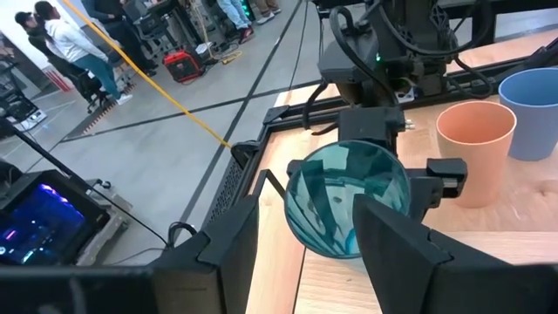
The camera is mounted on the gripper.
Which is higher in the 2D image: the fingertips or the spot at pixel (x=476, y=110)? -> the spot at pixel (x=476, y=110)
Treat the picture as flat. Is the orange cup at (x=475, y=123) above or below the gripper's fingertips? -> above
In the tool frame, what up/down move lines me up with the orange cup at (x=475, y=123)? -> 2.4 cm down
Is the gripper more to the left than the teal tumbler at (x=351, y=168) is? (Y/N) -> Y
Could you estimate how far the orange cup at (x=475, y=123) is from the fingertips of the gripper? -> 35.8 cm
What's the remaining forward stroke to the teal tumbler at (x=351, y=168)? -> 13.2 cm
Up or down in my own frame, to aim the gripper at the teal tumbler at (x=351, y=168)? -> down
